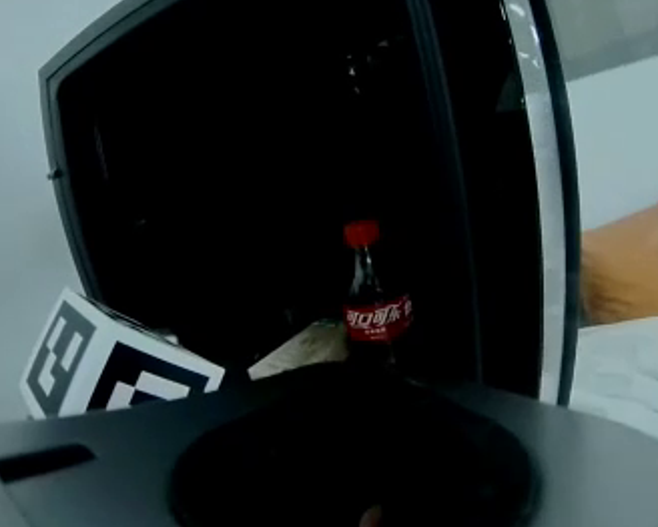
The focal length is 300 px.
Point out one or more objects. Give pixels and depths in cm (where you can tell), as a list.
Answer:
- door (498, 115)
- fridge (227, 115)
- bottle (374, 303): 23.4 cm

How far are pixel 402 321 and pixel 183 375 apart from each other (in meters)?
0.161

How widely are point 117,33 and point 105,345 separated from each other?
0.753 feet

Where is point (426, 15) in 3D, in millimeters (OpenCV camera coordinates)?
(34, -91, 85)

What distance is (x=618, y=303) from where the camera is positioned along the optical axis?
291mm

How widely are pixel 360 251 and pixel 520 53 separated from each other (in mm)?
180

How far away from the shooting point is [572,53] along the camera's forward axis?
6.4cm

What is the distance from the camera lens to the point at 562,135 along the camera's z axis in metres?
0.081

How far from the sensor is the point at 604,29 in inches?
1.92

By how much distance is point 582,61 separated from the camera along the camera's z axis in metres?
0.062

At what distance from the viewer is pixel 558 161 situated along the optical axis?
0.277ft

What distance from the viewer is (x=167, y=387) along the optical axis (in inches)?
5.08

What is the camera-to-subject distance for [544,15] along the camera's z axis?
65 mm

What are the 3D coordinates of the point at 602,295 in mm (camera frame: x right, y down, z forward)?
(355, 55, 308)
